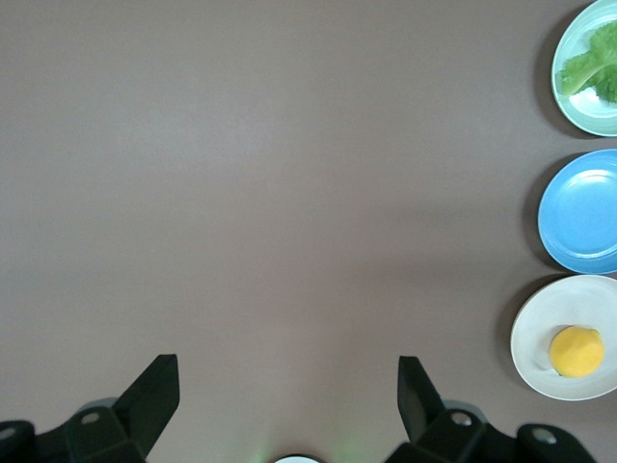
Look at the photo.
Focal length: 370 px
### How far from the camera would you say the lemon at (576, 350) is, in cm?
58.9 cm

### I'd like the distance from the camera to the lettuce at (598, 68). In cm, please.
54.7 cm

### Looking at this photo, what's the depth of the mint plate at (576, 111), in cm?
56.6 cm

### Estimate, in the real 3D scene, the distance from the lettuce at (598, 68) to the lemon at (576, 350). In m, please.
0.432 m

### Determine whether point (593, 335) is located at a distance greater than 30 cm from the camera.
yes

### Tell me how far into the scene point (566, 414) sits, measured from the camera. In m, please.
0.669 m

